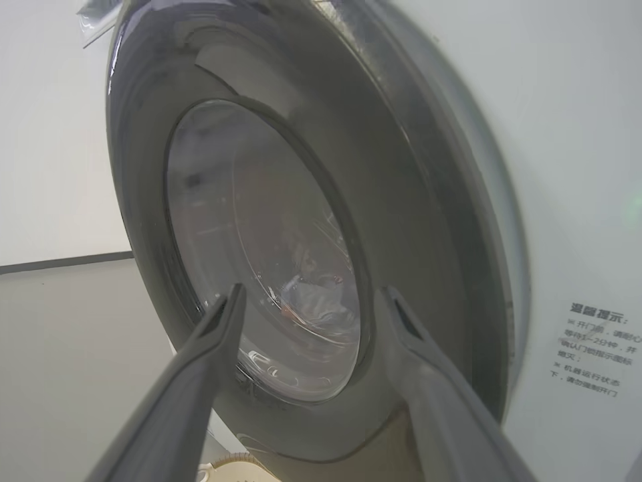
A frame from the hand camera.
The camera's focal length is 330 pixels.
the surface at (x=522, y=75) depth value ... 14.3 centimeters
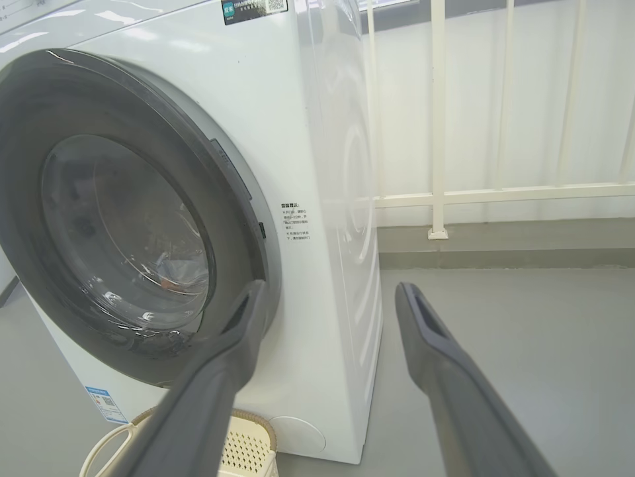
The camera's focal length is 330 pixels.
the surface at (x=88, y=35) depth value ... 35.5 centimeters
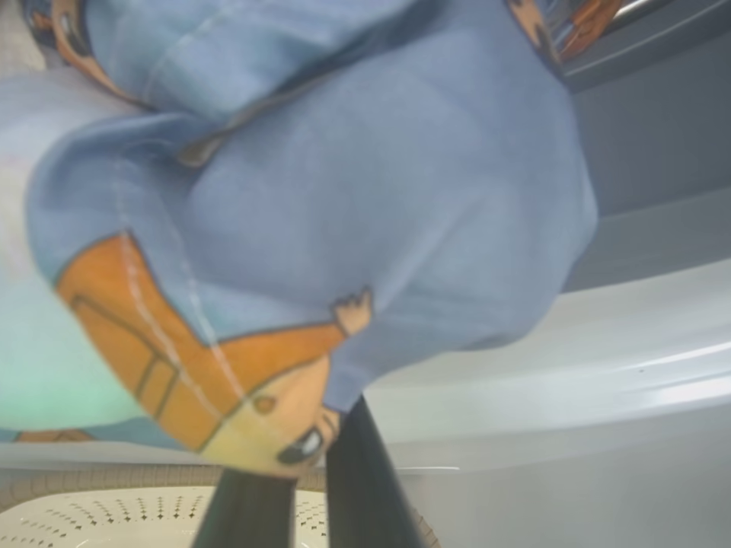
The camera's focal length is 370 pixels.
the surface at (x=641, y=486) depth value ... 52.2 centimeters
